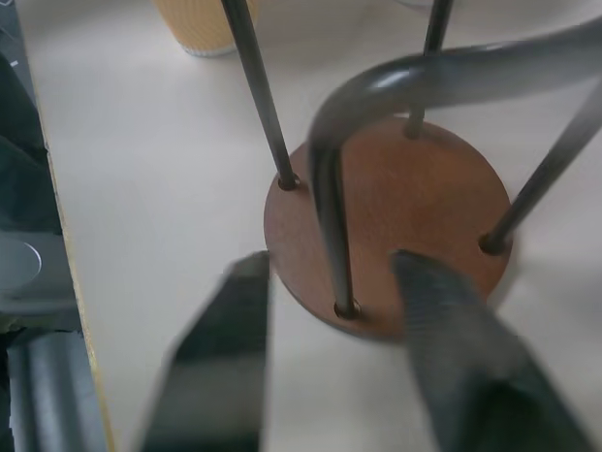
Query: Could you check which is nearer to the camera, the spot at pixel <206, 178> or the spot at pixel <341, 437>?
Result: The spot at pixel <341, 437>
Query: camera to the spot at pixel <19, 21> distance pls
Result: 0.279m
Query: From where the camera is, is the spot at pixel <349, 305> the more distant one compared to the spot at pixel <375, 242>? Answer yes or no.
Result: No
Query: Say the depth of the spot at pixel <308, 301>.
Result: 0.154m
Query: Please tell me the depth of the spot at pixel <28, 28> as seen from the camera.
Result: 0.274m
